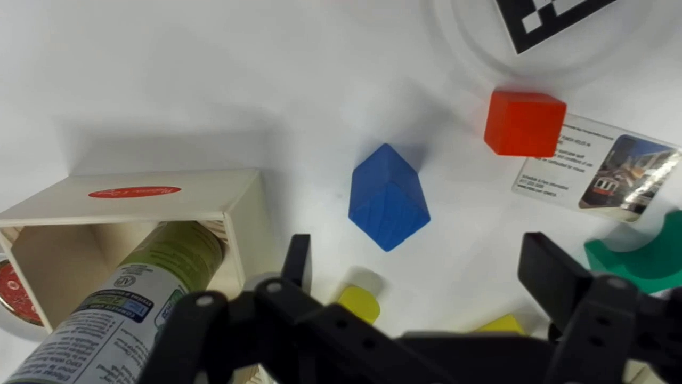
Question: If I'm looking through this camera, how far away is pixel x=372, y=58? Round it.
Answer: 22 cm

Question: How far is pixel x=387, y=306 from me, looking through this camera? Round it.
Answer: 30 cm

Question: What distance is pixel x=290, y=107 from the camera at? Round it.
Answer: 24 cm

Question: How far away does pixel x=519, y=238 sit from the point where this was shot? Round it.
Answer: 26 cm

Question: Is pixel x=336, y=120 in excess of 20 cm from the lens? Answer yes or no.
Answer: Yes

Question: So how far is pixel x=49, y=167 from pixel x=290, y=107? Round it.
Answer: 17 cm

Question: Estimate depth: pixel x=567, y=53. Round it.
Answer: 21 cm

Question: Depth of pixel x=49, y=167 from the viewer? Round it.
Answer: 27 cm

